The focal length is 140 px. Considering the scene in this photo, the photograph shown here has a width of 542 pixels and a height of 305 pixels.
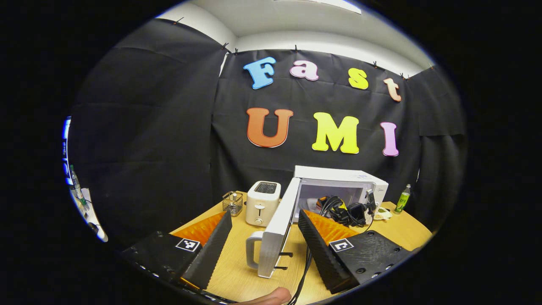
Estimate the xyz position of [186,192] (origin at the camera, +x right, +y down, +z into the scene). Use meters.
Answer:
(-0.537, 0.276, 0.727)

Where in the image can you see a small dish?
(383, 214)

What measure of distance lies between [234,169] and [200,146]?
30.3 cm

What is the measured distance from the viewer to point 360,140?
796 millimetres

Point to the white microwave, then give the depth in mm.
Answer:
[341,180], 458 mm

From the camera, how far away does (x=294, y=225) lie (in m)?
0.500

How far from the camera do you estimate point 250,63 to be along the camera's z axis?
0.862m

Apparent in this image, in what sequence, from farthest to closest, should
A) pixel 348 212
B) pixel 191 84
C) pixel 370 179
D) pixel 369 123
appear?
1. pixel 369 123
2. pixel 191 84
3. pixel 370 179
4. pixel 348 212

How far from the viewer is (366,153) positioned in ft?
2.596

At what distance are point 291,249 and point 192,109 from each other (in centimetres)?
95.1

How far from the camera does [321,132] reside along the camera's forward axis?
0.841 metres

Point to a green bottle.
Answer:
(402, 198)

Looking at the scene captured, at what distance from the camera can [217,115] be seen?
90.2 centimetres

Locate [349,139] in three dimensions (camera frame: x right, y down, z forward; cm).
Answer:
(54.6, -12.3, 81.2)

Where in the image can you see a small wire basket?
[232,202]

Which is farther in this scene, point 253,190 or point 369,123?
point 369,123

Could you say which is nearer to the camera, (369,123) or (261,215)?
(261,215)

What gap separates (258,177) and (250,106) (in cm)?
56.5

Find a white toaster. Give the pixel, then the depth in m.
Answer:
(262,202), 0.459 m

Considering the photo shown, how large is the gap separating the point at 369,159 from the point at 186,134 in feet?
4.082

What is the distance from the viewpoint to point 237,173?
36.79 inches

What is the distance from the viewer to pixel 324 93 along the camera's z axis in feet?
2.714
